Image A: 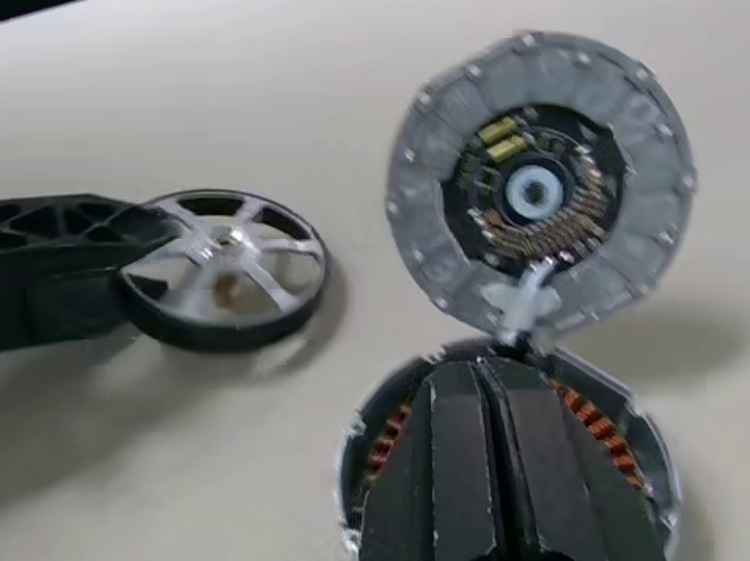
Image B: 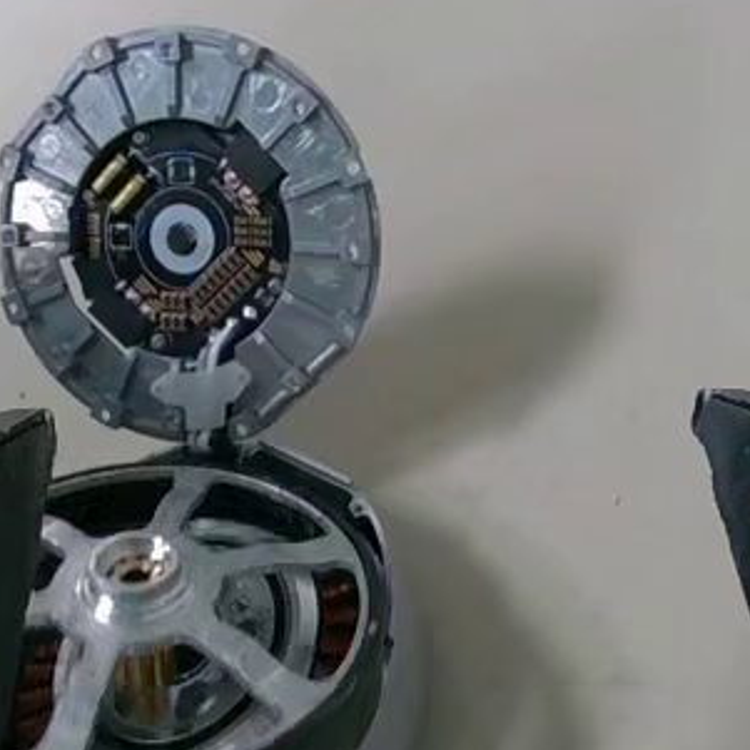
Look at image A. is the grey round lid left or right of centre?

right

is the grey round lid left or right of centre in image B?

left

